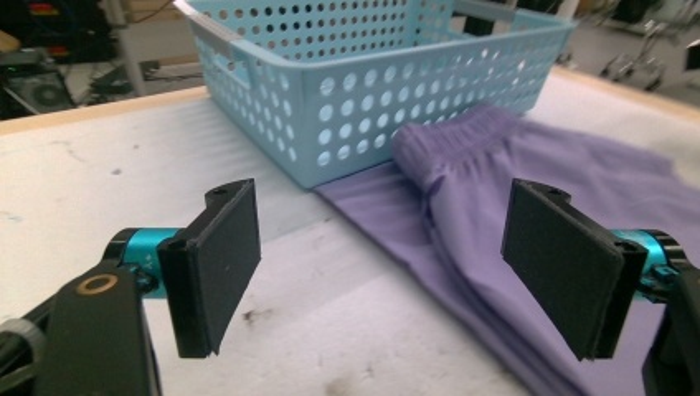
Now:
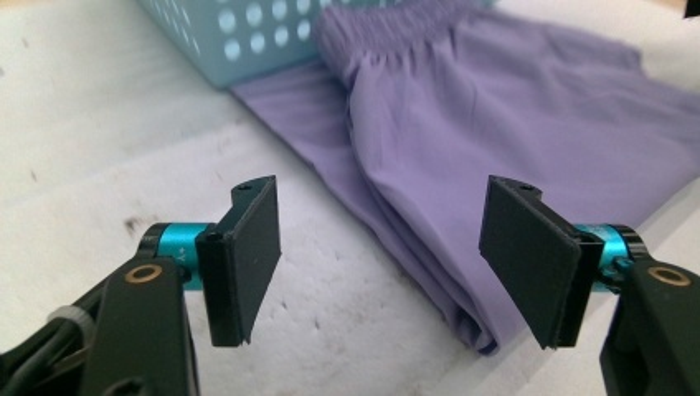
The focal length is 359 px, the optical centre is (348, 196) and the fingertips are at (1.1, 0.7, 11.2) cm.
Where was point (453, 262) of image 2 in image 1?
[561, 360]
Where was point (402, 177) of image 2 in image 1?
[492, 277]
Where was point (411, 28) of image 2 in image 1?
[472, 141]
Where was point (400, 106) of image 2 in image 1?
[475, 210]
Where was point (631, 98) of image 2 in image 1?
[675, 202]
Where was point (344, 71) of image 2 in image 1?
[424, 179]
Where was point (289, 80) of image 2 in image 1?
[367, 182]
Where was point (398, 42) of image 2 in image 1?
[463, 152]
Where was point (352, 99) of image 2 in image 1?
[435, 203]
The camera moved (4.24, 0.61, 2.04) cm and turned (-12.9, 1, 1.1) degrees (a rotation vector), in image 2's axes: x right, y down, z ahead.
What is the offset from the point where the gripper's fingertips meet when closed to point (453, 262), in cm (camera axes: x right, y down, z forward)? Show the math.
Match in image 1: (561, 360)
Lens distortion: small
Without the rotation = (561, 360) rotated by (12.9, -1, -1.1) degrees = (540, 265)
Disparity in x = 540 − 453 = 87 px
Pixels from centre = 540 − 348 = 192 px
Depth = (focal length × move right − pixels from centre × move ahead) / disparity = (359 × 4.24 − 192 × 2.04) / 87 = (1522.16 − 391.68) / 87 = 1130.48 / 87 = 13.0 cm
Right of the camera = (x − centre x) × depth / focal length = (453 − 348) × 13.0 / 359 = 3.8 cm
Down from the camera = (y − centre y) × depth / focal length = (262 − 196) × 13.0 / 359 = 2.4 cm
Offset = (right, down, depth) − fingertips = (3.8, 2.4, 13.0) − (1.1, 0.7, 11.2) = (2.7, 1.7, 1.8) cm
Would closing now pinch that exact spot? no
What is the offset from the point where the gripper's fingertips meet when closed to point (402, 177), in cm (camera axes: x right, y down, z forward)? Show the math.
Match in image 1: (492, 277)
Lens distortion: small
Without the rotation = (492, 277) rotated by (12.9, -1, -1.1) degrees = (482, 192)
Disparity in x = 482 − 402 = 80 px
Pixels from centre = 482 − 348 = 134 px
Depth = (focal length × move right − pixels from centre × move ahead) / disparity = (359 × 4.24 − 134 × 2.04) / 80 = (1522.16 − 273.36) / 80 = 1248.8 / 80 = 15.6 cm
Right of the camera = (x − centre x) × depth / focal length = (402 − 348) × 15.6 / 359 = 2.3 cm
Down from the camera = (y − centre y) × depth / focal length = (177 − 196) × 15.6 / 359 = -0.8 cm
Offset = (right, down, depth) − fingertips = (2.3, -0.8, 15.6) − (1.1, 0.7, 11.2) = (1.2, -1.5, 4.4) cm
Would closing now pinch that exact spot? no
